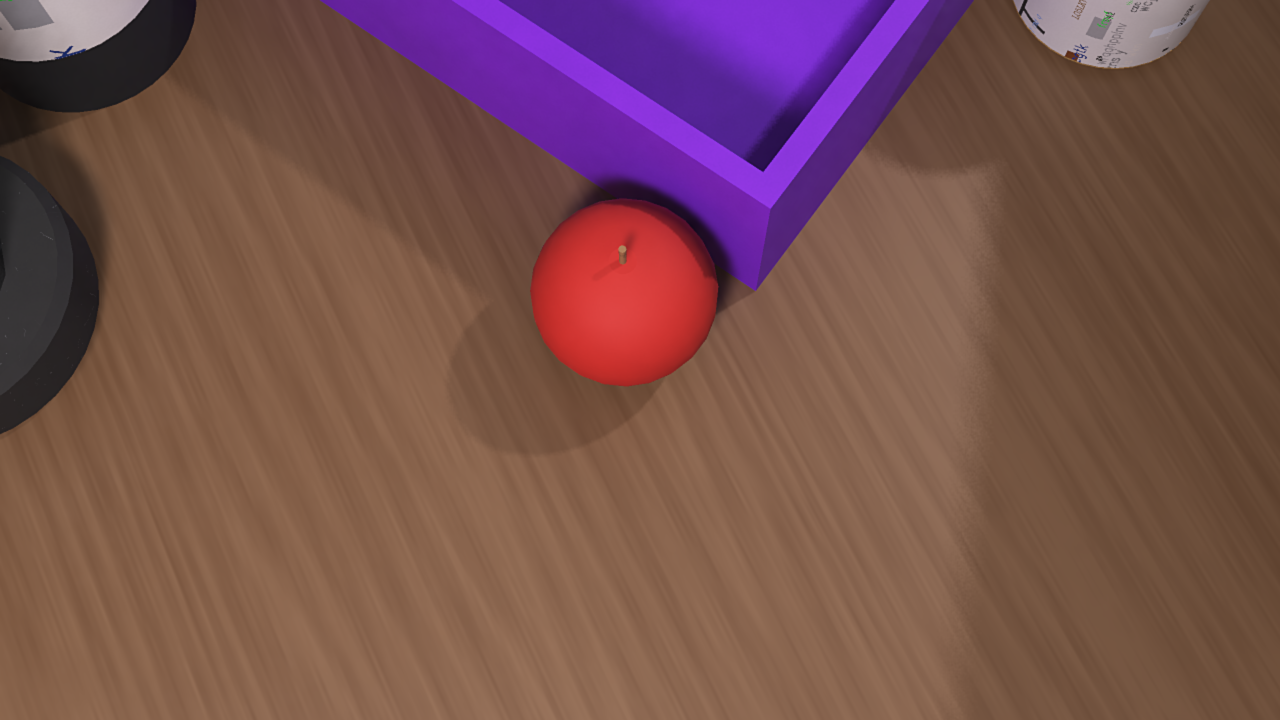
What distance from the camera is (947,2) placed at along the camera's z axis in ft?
1.847

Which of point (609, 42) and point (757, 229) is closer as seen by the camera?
point (757, 229)

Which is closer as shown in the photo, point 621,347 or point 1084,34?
point 621,347

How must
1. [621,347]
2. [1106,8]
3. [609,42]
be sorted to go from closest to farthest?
1. [621,347]
2. [1106,8]
3. [609,42]

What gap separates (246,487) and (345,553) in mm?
43

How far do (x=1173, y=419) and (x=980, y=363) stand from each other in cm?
7.0

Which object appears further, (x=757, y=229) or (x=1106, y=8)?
(x=1106, y=8)

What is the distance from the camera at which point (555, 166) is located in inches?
23.33

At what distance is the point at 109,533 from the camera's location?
1.805 feet

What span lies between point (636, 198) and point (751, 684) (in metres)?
0.178

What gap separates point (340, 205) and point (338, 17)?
8.0 centimetres

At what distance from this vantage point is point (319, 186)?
591 mm

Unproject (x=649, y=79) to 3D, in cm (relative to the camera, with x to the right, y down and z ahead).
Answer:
(0.4, -10.7, 60.0)

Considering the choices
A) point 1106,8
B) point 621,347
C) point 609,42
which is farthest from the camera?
point 609,42

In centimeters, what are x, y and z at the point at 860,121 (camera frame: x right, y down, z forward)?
(7.7, -8.4, 55.4)

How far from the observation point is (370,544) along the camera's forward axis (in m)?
0.548

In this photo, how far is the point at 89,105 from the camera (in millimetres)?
597

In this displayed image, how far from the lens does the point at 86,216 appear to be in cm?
58.7

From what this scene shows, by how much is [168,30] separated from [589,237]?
0.636 feet

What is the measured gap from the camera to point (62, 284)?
0.543 metres

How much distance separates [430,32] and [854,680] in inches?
10.72

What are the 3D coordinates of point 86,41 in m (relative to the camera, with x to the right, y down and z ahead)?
(-0.196, -0.113, 0.560)

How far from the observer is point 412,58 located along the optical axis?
60.3cm
